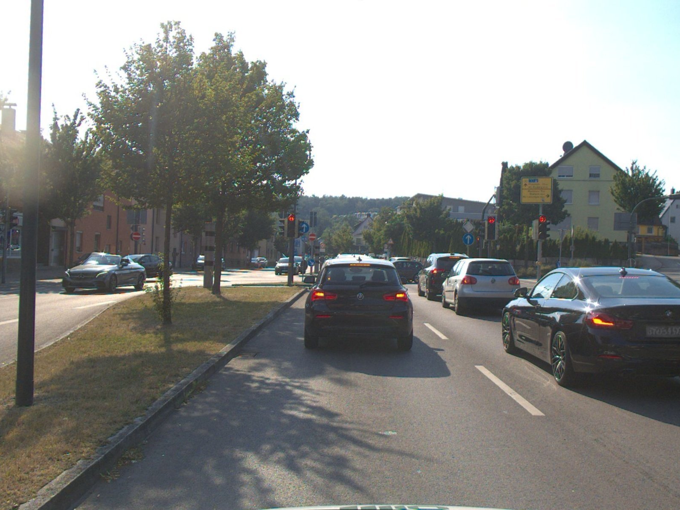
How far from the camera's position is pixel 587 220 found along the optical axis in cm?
7434

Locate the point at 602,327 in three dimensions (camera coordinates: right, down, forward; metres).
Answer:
(2.85, 0.75, 7.39)

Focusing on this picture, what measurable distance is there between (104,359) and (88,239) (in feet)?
153

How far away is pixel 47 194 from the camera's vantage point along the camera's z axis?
36.2 m

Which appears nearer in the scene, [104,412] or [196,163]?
[104,412]

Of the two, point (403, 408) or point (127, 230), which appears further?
point (127, 230)

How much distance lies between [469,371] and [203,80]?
21.0 feet

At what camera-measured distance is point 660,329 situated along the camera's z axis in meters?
7.32

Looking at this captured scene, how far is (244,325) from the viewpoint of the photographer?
13.4 m

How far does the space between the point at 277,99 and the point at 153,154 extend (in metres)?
10.4

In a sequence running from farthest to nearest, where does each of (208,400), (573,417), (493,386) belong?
(493,386) → (208,400) → (573,417)

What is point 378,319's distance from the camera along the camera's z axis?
10526 millimetres

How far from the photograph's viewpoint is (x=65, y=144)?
36.1 metres

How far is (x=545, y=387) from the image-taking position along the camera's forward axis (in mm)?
8052

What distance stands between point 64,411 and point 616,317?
18.5 ft

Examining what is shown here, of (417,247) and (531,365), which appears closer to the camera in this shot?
(531,365)

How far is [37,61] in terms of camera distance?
6.01 meters

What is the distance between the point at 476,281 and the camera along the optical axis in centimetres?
1775

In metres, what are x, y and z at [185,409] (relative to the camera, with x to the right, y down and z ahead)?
(-1.48, 1.41, 6.64)

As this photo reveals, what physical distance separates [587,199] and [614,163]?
4.53m

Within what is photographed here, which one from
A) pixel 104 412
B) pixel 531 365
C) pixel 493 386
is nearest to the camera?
pixel 104 412

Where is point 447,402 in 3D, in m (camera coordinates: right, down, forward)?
(1.13, 1.47, 7.17)

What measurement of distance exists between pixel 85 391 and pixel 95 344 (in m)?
3.77
